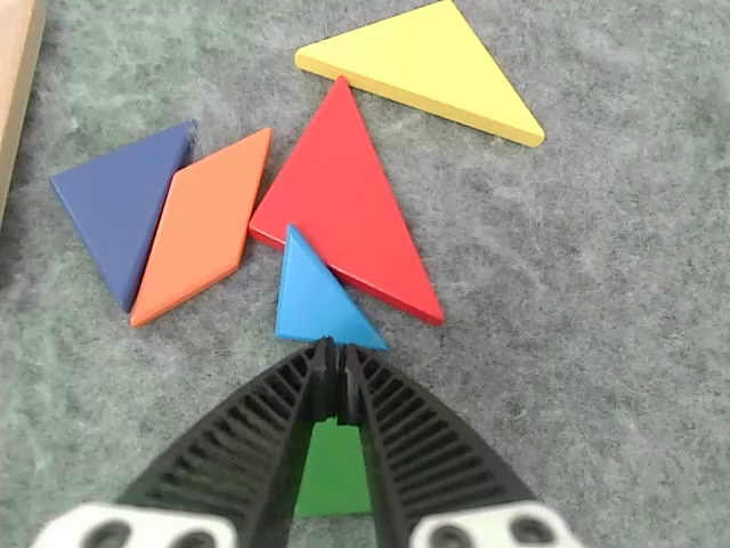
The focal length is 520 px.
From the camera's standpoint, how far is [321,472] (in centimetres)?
14.4

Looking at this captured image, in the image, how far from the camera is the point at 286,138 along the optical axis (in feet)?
0.59

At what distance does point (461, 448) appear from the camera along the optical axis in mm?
93

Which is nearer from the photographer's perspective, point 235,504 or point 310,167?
point 235,504

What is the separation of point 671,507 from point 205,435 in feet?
0.47

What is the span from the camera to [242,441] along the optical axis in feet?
0.31

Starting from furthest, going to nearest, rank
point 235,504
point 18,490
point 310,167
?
point 310,167, point 18,490, point 235,504

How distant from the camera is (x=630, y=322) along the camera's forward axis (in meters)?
0.17

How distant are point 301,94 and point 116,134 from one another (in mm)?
63

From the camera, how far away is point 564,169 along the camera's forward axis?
7.42 inches

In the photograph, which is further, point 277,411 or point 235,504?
point 277,411

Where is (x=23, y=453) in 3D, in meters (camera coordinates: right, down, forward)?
(-0.091, 0.050, 0.141)

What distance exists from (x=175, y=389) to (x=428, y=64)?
0.14 m

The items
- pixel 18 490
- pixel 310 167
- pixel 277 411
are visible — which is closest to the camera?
pixel 277 411

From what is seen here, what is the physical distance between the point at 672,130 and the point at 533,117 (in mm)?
55

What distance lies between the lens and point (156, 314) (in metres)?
0.15

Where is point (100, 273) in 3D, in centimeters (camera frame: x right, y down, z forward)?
(-8.0, 0.2, 16.1)

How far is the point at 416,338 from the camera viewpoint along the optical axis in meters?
0.16

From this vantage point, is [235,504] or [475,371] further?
[475,371]

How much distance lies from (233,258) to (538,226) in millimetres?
104

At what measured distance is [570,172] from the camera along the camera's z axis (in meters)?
0.19

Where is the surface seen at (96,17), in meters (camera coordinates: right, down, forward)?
(-0.093, -0.088, 0.183)

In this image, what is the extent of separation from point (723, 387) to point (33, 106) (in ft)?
0.81
